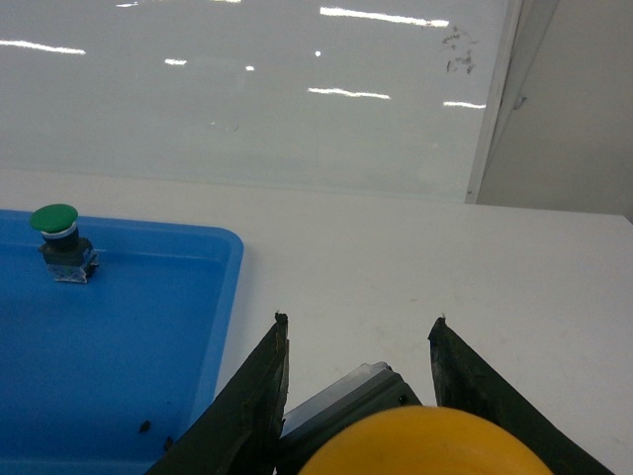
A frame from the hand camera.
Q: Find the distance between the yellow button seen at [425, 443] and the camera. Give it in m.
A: I'd say 0.059 metres.
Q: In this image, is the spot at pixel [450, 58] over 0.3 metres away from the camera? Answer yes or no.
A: Yes.
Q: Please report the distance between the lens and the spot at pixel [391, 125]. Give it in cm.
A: Looks like 57.8 centimetres.
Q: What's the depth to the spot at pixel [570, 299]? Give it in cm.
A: Roughly 47.8 centimetres from the viewpoint.
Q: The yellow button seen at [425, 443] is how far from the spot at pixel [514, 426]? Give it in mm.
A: Around 19 millimetres.
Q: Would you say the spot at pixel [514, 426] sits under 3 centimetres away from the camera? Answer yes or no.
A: No.
